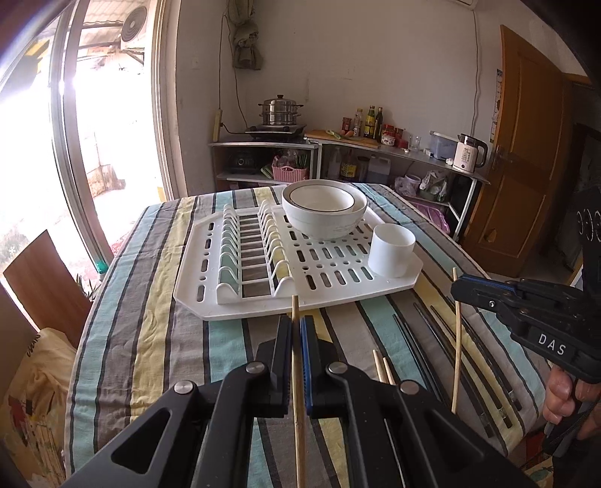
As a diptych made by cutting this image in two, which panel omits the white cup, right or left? left
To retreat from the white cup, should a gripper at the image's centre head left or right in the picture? left
